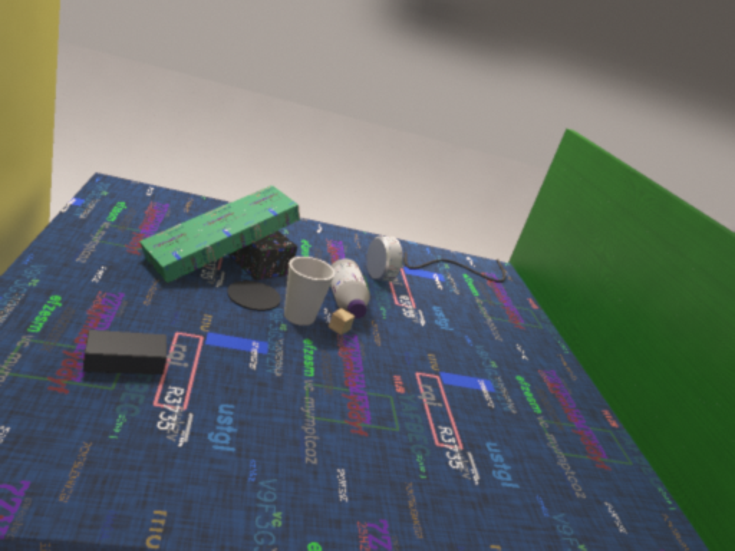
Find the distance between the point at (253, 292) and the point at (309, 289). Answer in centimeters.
~12.6 cm.
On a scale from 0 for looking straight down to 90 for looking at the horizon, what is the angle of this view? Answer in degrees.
~64 degrees.
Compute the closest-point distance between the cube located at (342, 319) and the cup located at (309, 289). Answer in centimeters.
~2.2 cm.
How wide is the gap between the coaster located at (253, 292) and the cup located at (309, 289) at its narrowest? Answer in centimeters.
~1.4 cm.
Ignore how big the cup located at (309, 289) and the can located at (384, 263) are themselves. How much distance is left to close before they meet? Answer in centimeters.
~18.2 cm.
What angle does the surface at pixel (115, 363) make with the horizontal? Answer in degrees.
~90 degrees.
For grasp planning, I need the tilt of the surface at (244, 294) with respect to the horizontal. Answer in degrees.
~0 degrees.
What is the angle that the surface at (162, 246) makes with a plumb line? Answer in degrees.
~68 degrees.
